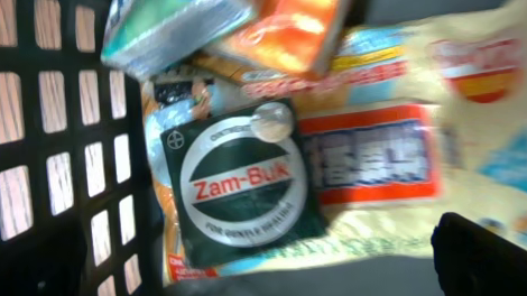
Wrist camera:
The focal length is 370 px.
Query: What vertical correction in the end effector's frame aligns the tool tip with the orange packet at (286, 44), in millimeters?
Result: 27 up
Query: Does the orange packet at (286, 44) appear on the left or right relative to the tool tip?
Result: right
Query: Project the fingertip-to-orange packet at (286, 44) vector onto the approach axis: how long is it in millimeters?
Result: 82
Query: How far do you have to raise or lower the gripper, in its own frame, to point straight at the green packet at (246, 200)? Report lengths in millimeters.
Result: 33 down
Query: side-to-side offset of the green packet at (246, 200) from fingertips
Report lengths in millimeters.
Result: 3 left
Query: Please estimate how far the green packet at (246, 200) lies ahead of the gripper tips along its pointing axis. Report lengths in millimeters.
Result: 52
